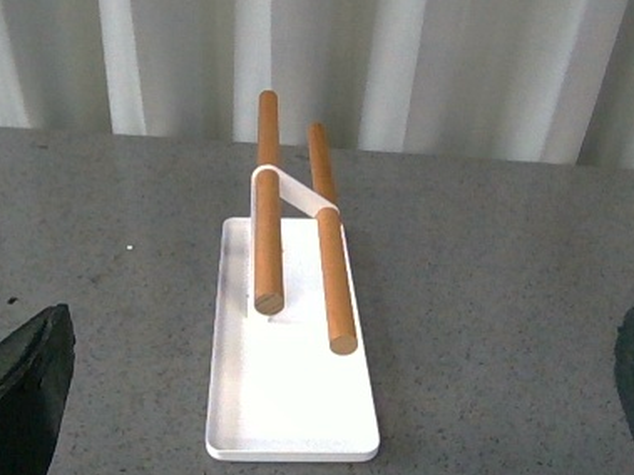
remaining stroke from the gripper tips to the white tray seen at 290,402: 23.3 centimeters.
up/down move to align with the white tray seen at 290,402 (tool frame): Down 26.8 centimeters.
